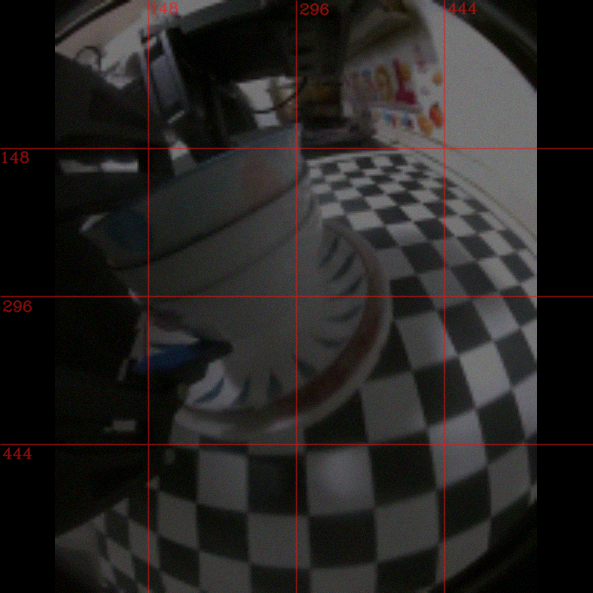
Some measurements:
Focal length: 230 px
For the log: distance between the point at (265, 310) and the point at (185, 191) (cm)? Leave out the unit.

6.2

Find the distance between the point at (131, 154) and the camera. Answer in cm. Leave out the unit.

6.0

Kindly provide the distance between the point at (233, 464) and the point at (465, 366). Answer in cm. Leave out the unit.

17.1

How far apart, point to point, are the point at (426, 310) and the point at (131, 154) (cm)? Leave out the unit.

20.9

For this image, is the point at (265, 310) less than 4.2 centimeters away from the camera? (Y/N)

N

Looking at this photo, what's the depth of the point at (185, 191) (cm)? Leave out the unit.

6.1

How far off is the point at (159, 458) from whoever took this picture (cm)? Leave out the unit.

6.0

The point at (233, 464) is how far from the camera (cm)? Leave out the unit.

11.9

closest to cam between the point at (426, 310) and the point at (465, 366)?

point at (465, 366)

